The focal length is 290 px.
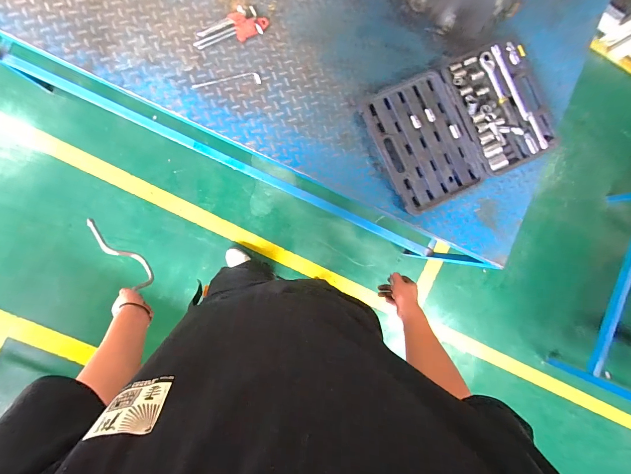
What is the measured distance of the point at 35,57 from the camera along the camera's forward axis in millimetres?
1205

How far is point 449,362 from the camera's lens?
51.8 cm

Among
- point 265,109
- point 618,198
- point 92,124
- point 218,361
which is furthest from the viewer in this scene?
point 618,198

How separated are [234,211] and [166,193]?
356 millimetres

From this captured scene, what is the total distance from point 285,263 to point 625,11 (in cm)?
255.4

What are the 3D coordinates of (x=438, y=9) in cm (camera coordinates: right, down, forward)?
(27.7, -51.2, 65.0)

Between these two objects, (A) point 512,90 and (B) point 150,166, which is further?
(B) point 150,166

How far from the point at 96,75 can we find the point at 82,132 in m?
0.813

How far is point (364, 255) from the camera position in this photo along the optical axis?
1660 mm

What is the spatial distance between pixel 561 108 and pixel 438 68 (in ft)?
1.436

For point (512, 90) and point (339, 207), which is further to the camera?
point (339, 207)

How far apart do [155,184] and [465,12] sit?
1.462m

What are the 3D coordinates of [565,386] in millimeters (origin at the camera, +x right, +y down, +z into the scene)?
(1541, 920, 1785)

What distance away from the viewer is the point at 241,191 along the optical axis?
1.534 metres

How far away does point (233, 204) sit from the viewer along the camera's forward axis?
1.556 metres

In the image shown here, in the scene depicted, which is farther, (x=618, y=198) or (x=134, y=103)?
(x=618, y=198)

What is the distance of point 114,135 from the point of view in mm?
1401

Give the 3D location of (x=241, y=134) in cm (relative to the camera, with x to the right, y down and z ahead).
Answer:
(-21.6, -29.8, 84.3)

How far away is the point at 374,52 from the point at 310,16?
0.222 meters

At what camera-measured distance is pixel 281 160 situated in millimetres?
852

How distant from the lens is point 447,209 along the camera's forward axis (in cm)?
90.0

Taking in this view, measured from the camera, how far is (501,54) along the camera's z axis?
90.6 cm

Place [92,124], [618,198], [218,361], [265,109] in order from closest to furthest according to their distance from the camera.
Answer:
[218,361]
[265,109]
[92,124]
[618,198]
